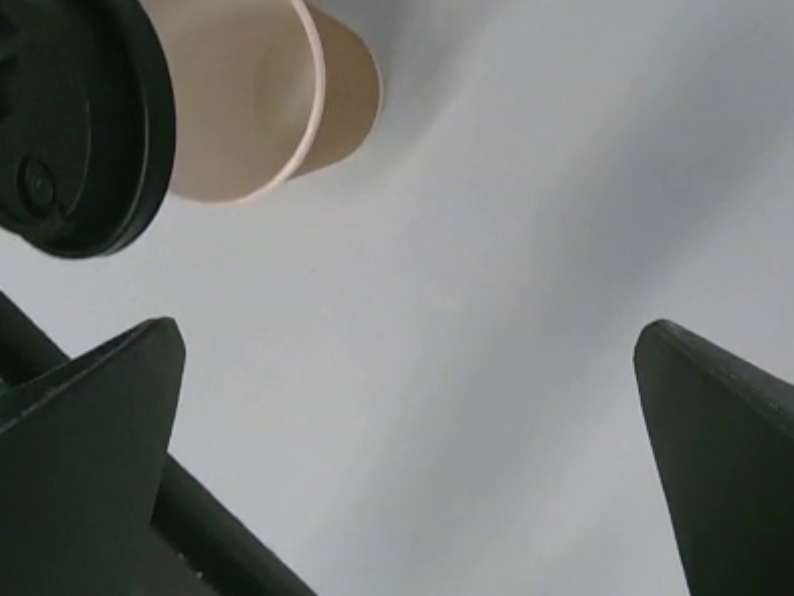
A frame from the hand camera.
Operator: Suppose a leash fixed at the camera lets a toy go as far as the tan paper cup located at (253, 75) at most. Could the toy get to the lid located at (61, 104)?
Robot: yes
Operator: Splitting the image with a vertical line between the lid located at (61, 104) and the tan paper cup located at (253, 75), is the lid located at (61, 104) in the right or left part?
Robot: left
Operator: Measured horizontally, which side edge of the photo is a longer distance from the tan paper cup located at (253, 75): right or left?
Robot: right
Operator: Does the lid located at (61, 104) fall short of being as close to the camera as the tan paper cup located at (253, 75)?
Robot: no
